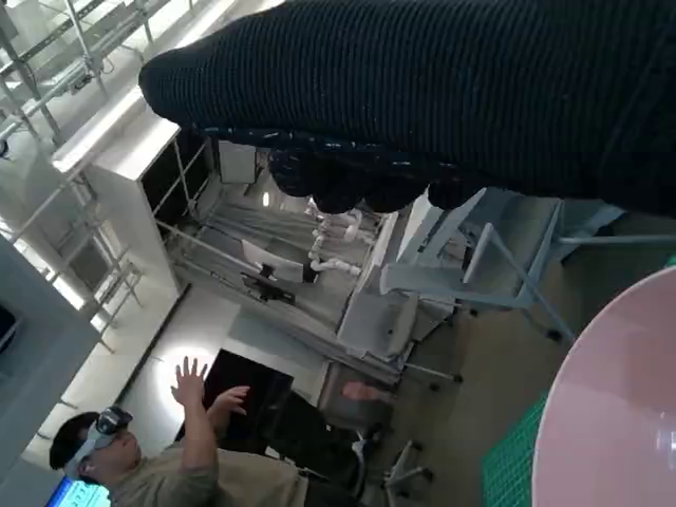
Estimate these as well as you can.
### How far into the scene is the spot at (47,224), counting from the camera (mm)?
~3003 millimeters

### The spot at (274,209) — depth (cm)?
~453.0 centimeters

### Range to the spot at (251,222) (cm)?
~449.6 centimeters

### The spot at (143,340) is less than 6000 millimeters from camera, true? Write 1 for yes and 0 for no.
1

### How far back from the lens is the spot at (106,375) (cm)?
~398.3 centimeters

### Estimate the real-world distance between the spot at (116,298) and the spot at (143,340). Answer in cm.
~50.6 centimeters

